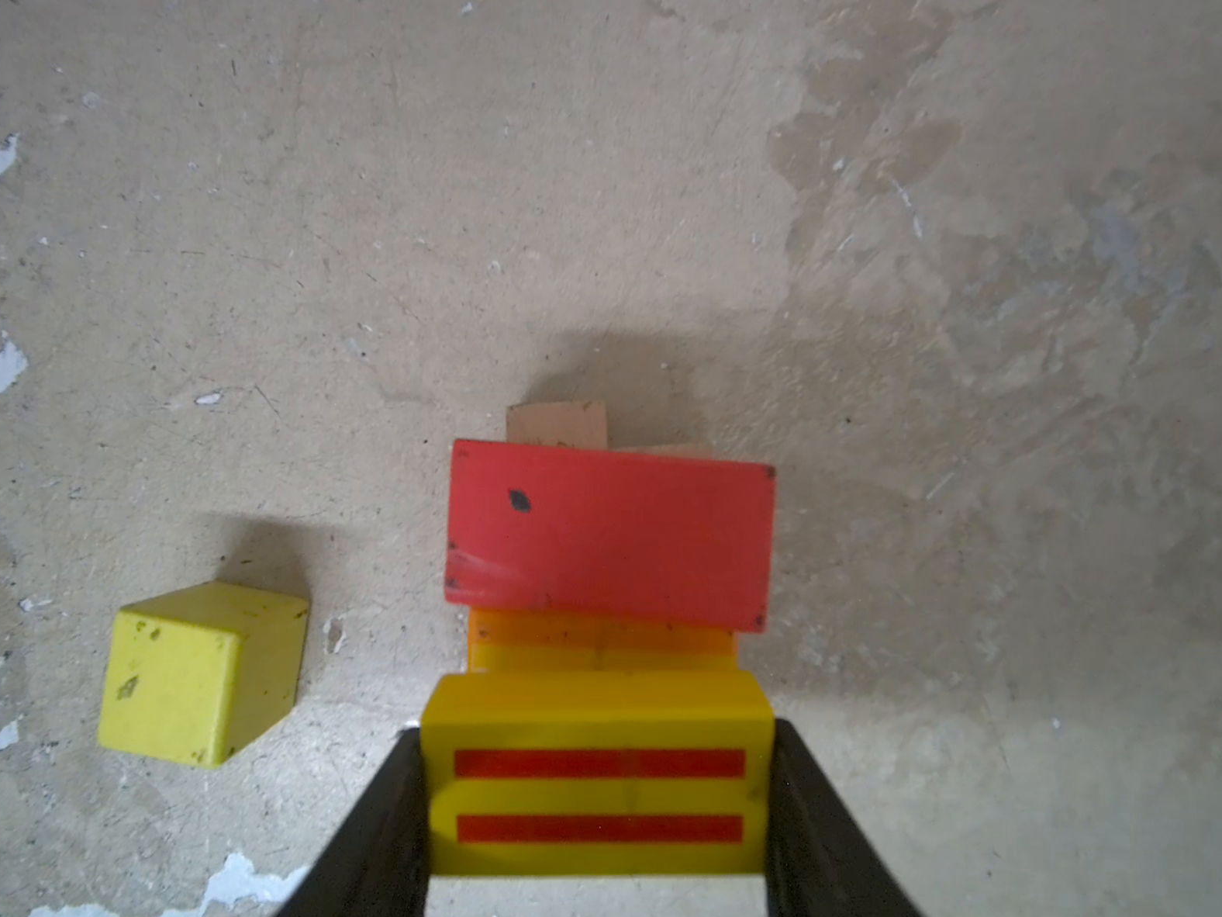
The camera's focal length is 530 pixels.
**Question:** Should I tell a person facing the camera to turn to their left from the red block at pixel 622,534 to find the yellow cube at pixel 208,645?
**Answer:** No

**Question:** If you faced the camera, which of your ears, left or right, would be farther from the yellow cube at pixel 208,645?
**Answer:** Left

